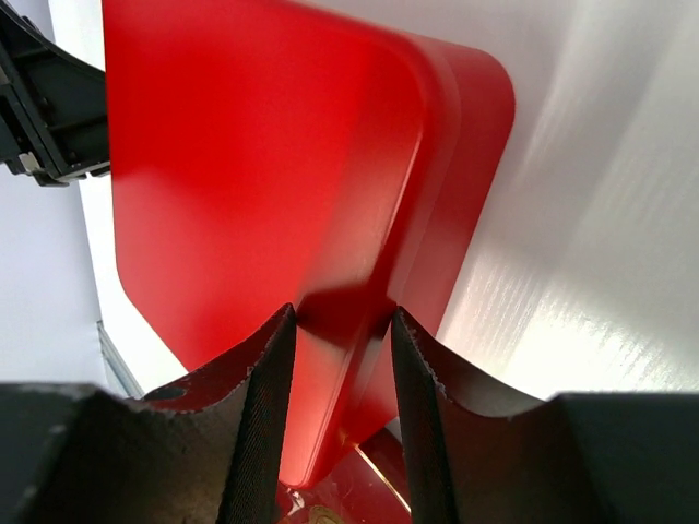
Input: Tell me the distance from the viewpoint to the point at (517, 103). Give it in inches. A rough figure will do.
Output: 6 in.
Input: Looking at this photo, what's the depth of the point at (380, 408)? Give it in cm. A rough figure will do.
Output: 19 cm.
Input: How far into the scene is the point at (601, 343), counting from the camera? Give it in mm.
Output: 144 mm.
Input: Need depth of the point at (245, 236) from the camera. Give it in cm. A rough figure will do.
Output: 16 cm.
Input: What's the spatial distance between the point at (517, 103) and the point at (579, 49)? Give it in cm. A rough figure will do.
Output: 2 cm.
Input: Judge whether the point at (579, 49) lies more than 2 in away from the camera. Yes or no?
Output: Yes.
